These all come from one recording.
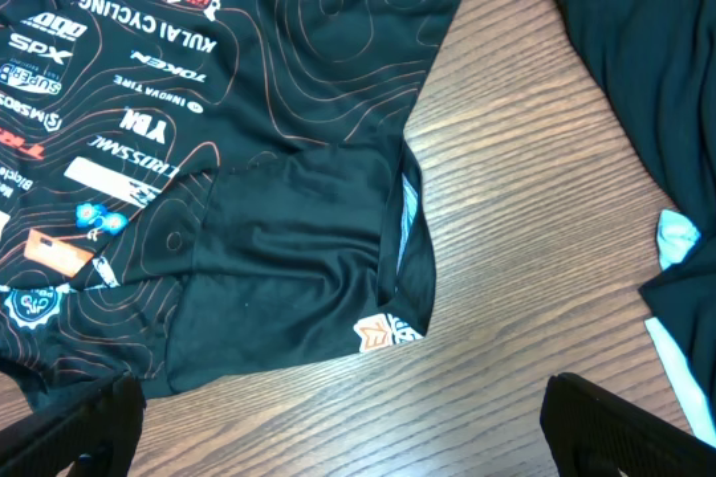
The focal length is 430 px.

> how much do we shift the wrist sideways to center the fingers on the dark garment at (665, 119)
Right: 22.3 cm
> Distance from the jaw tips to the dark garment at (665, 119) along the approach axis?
23.3 cm
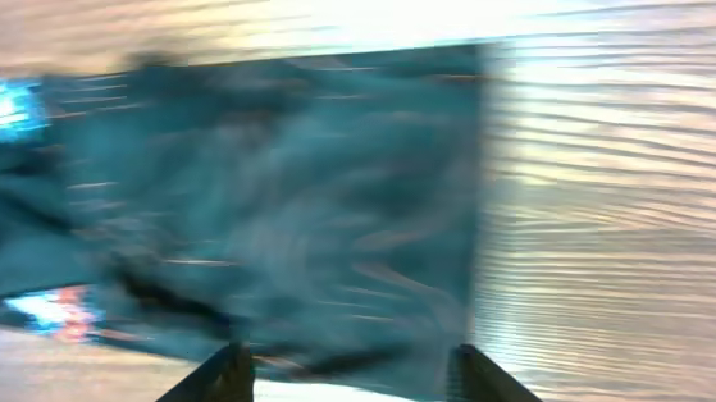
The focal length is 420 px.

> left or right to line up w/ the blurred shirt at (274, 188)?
Left
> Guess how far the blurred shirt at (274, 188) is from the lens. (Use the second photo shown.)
23.3 cm
